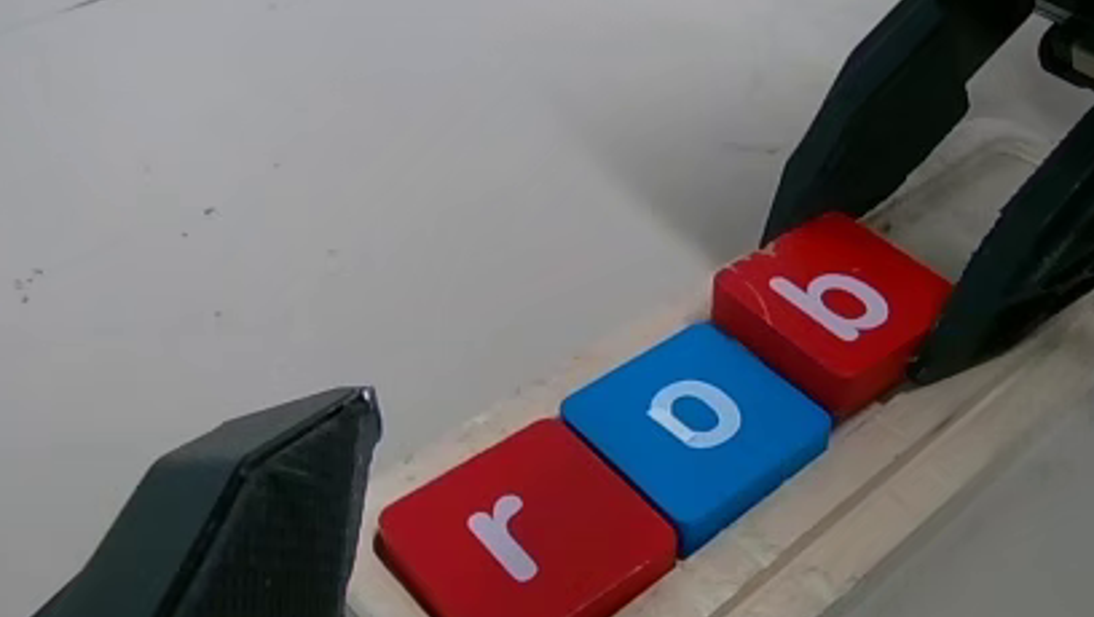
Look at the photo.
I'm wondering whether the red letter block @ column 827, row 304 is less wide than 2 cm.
no
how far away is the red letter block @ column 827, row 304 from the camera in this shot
17.2 cm from the camera.
